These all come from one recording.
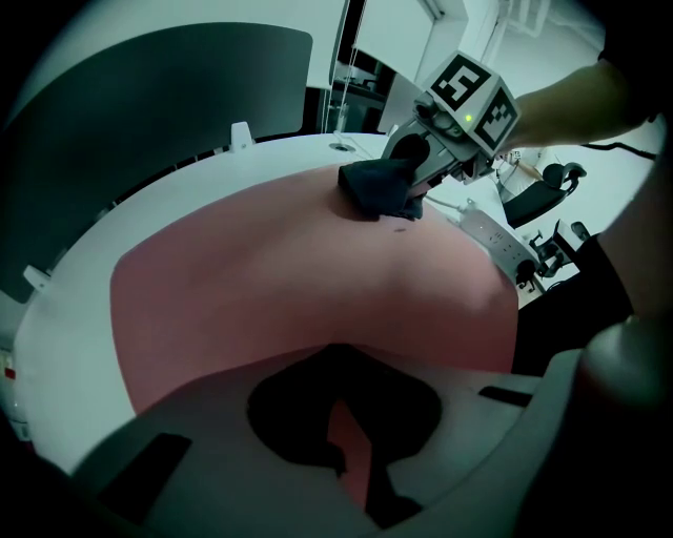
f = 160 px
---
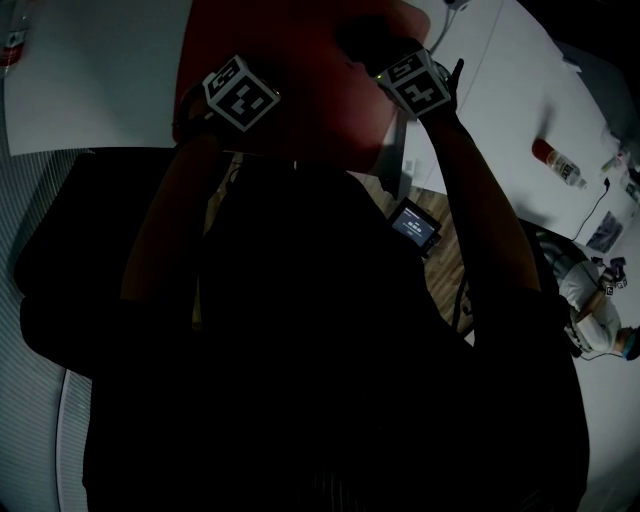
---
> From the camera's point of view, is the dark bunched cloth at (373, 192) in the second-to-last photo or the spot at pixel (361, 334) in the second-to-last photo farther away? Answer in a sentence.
The dark bunched cloth at (373, 192) in the second-to-last photo is more distant.
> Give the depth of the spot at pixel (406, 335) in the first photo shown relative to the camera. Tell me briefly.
12.5 cm, roughly.
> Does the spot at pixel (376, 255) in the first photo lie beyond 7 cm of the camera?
Yes.
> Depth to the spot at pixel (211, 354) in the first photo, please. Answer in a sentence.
It's roughly 9.8 cm from the lens.
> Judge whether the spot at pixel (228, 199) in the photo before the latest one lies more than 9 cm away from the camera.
Yes.
